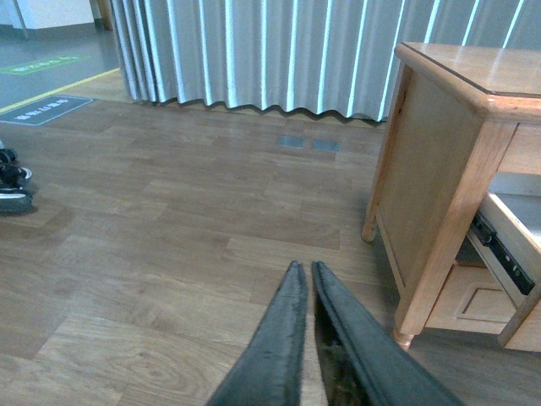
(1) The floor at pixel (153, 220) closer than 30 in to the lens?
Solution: Nope
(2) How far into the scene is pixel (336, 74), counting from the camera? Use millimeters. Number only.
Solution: 1934
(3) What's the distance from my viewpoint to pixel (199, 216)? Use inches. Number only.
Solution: 44.2
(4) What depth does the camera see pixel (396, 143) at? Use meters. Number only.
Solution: 0.777
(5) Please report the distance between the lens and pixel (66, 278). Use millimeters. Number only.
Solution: 859
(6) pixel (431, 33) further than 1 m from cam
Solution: Yep
